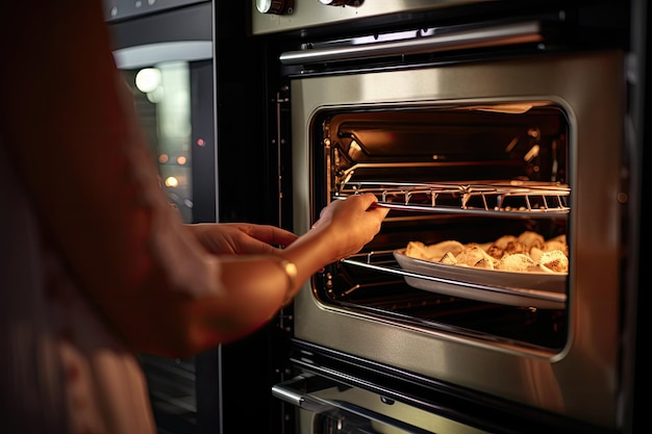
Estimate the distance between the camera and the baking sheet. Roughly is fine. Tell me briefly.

About 1.9 m.

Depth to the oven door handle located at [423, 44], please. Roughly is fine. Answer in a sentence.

The camera is 1.8 m from the oven door handle located at [423, 44].

